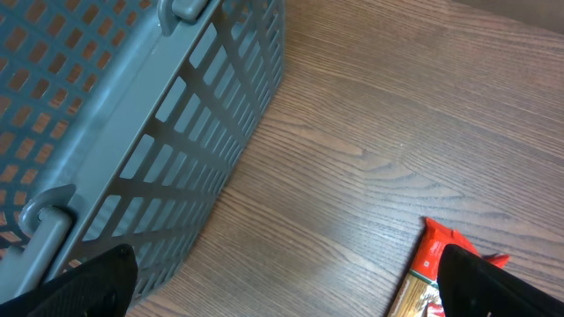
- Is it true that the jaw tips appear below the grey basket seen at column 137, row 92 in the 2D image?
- Yes.
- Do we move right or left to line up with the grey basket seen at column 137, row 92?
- From what I can see, left.
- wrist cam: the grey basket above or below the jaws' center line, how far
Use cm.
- 5 cm up in the wrist view.
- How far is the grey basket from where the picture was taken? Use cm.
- Roughly 12 cm from the viewpoint.
